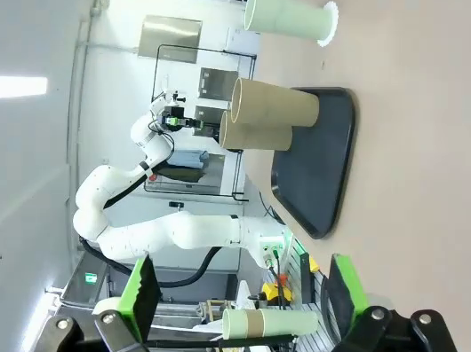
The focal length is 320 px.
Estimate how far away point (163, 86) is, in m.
4.07
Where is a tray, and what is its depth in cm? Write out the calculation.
Location: (315, 176)
Endpoints: (299, 223), (327, 87)
Apparent size = sqrt((327 - 299)^2 + (223 - 87)^2) = 139 px
Real size: about 26.1 cm
Distance from the camera = focal length * real size / apparent size = 320 * 26.1 / 139 = 60.1 cm
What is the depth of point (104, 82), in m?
3.95
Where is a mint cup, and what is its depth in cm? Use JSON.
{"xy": [289, 14], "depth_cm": 53.2}
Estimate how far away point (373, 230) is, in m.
0.40
